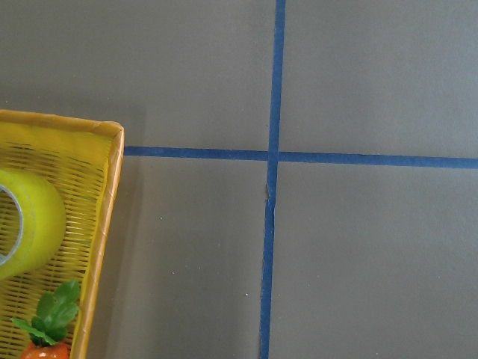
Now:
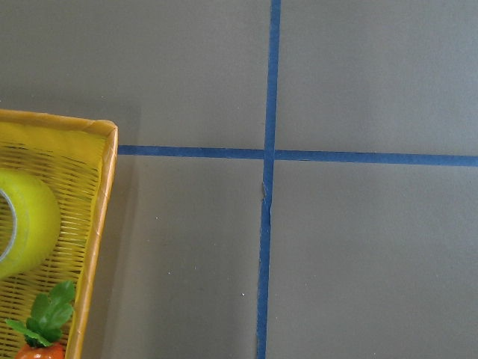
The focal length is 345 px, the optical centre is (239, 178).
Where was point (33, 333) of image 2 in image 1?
[39, 331]
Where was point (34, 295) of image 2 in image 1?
[40, 295]
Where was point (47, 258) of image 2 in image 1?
[52, 258]
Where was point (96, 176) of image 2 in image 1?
[102, 177]
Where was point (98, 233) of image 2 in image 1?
[104, 233]
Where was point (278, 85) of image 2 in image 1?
[283, 87]
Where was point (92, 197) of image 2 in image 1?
[97, 198]
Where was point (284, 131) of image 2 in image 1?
[288, 133]
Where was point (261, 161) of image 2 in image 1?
[265, 162]
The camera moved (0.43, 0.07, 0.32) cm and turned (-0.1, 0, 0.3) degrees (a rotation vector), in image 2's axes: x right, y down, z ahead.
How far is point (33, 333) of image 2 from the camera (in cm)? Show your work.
Same point in image 1: (39, 331)
Lens distortion: small
Without the rotation = (39, 331) rotated by (0.1, 0, -0.3) degrees = (40, 331)
Parallax in x = 40 − 33 = 7 px, too small to triangulate
Depth by eye ≈ 32.0 cm
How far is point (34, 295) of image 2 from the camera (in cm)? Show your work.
Same point in image 1: (40, 295)
Lens distortion: small
Without the rotation = (40, 295) rotated by (0.1, 0, -0.3) degrees = (41, 295)
Parallax in x = 41 − 34 = 7 px, too small to triangulate
Depth by eye ≈ 35.4 cm
